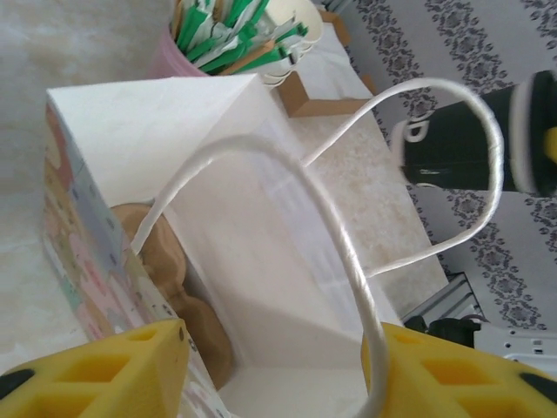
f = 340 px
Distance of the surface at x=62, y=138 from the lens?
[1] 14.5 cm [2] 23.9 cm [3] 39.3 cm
[1]

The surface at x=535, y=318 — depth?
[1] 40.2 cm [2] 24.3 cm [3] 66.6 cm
[3]

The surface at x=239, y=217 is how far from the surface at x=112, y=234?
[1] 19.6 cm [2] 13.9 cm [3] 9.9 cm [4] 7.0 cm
[2]

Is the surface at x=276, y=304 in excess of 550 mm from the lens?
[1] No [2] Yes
[1]

